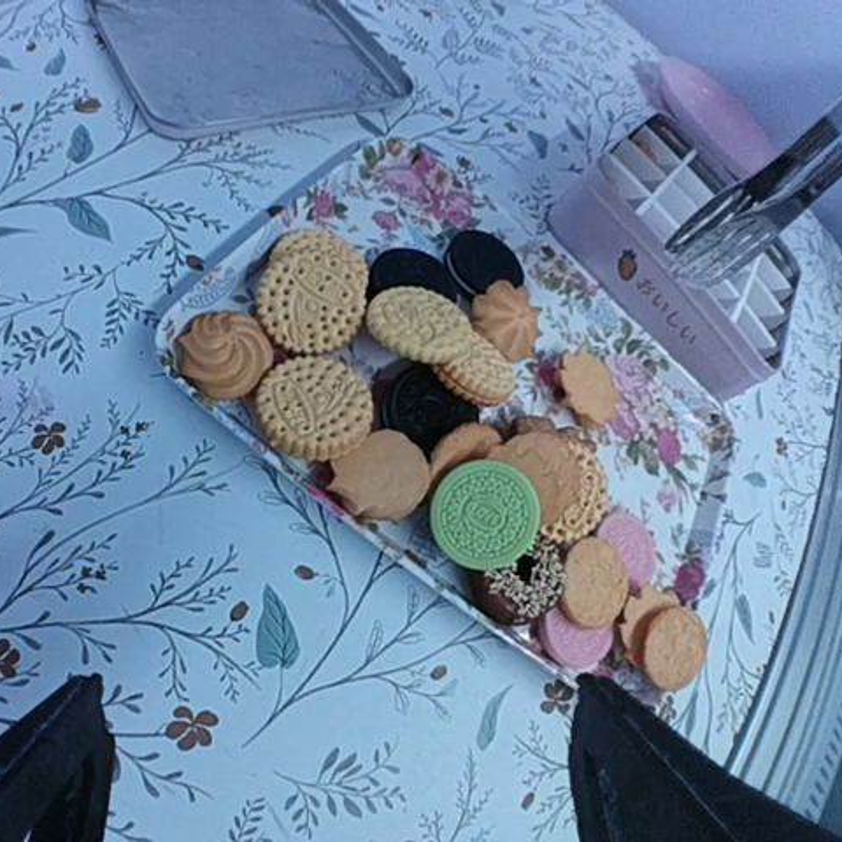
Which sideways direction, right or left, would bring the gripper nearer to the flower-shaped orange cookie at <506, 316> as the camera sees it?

Right

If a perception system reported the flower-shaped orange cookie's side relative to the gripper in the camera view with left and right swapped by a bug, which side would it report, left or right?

Left

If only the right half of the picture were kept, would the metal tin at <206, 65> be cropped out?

Yes

